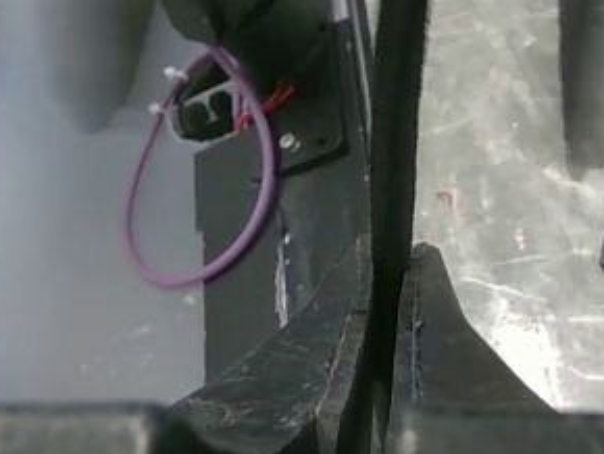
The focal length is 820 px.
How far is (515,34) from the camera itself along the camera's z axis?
49.6 centimetres

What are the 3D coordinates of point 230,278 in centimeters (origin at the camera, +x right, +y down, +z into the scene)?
(-4.3, 3.0, 52.2)

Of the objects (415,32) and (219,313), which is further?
(219,313)

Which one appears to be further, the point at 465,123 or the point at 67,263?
the point at 67,263

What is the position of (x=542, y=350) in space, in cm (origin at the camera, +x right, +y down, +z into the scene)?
(11.9, 6.1, 40.0)

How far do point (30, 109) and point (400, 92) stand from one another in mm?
667

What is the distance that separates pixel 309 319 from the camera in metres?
0.10

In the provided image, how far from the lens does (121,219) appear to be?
598 millimetres

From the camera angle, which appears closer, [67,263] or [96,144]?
[67,263]

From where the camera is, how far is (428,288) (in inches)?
4.56

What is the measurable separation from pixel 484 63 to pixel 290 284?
0.18 meters

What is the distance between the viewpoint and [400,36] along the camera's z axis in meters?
0.10

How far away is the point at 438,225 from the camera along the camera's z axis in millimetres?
464

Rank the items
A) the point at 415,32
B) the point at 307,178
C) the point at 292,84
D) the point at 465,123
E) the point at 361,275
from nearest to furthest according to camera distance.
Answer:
the point at 415,32, the point at 361,275, the point at 465,123, the point at 307,178, the point at 292,84

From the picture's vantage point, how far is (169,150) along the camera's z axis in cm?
60.6

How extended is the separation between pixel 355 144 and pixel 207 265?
119mm

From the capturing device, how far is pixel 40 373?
57.1 cm

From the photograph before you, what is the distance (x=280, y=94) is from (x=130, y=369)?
20.1 cm

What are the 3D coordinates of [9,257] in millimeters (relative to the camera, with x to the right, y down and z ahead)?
(-214, 20, 646)

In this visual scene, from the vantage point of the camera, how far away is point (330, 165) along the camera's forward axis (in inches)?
20.62

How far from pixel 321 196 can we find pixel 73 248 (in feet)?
0.65

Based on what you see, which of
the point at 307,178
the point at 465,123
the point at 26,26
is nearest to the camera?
the point at 465,123

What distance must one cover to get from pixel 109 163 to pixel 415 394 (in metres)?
0.58
